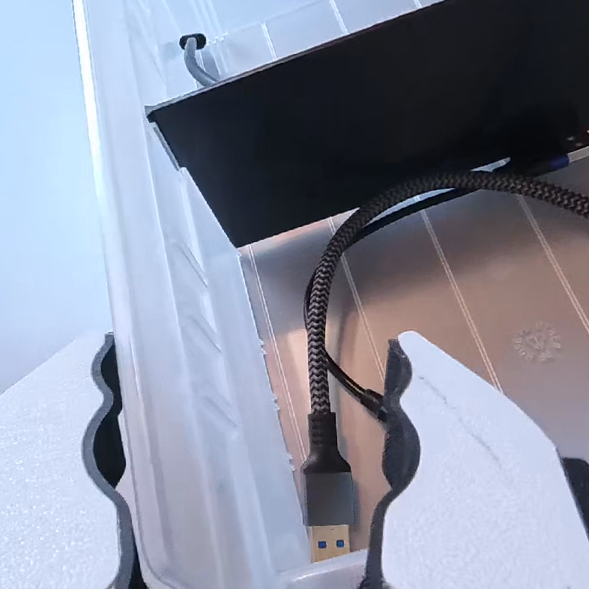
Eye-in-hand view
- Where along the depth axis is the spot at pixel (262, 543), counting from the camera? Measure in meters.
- 0.146 meters
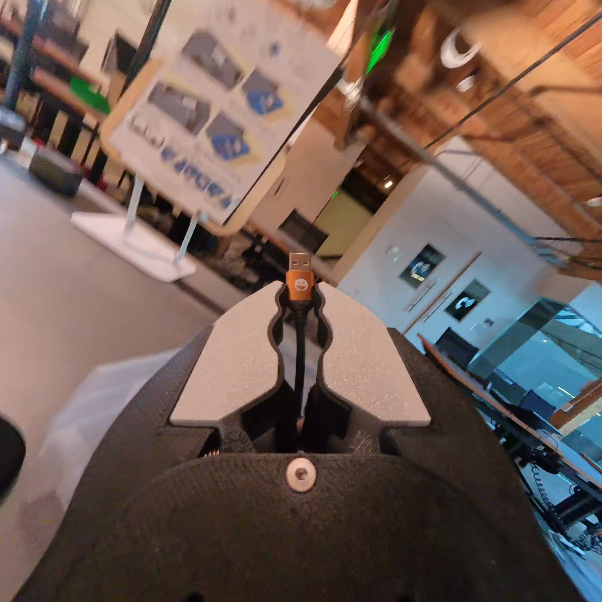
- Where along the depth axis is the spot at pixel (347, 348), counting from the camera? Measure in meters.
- 0.086 meters
